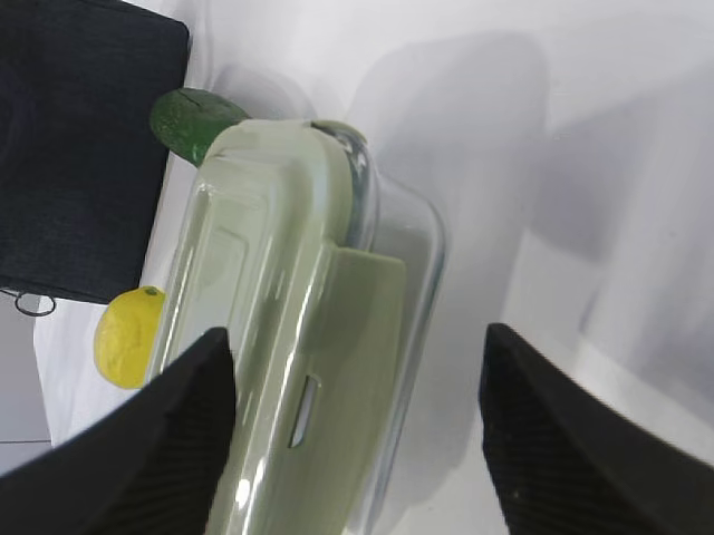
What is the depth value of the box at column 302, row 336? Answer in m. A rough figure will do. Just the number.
0.14

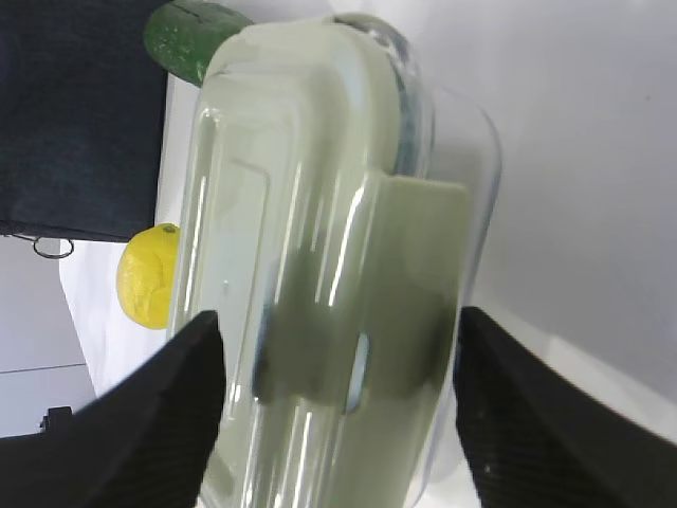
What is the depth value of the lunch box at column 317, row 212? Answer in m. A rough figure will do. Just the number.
0.11

